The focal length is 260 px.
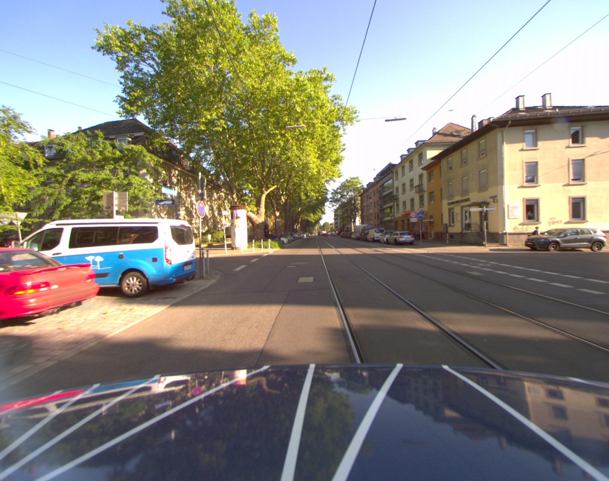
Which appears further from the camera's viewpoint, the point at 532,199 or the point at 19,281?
the point at 532,199

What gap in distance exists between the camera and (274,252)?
2204 centimetres

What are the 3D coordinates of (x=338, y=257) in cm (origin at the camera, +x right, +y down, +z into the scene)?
(224, 107, 1686)

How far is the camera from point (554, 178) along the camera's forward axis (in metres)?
19.7

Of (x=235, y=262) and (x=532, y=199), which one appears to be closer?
(x=235, y=262)

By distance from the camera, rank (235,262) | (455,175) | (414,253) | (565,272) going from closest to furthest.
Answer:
1. (565,272)
2. (235,262)
3. (414,253)
4. (455,175)

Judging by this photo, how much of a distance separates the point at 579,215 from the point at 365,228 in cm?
2620

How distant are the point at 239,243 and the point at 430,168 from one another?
26.8 m

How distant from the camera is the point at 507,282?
25.5 ft

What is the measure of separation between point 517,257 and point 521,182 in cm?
1000

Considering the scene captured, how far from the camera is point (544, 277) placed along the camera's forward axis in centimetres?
850

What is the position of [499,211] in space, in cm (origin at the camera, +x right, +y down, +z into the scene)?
(1587, -239, 2040)

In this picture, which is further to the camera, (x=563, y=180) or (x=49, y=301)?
(x=563, y=180)

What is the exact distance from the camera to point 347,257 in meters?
16.3

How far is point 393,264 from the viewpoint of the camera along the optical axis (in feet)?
41.0

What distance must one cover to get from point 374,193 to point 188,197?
45.7m

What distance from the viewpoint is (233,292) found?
784 centimetres

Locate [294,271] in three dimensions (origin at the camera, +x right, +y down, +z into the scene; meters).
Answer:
(-0.40, 1.34, 11.38)

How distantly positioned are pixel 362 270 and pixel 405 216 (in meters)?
36.8

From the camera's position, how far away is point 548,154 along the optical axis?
19667 millimetres

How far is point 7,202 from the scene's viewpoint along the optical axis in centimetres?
1142

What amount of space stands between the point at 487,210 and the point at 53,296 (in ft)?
78.5

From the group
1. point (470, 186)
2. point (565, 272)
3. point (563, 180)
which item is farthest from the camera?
point (470, 186)
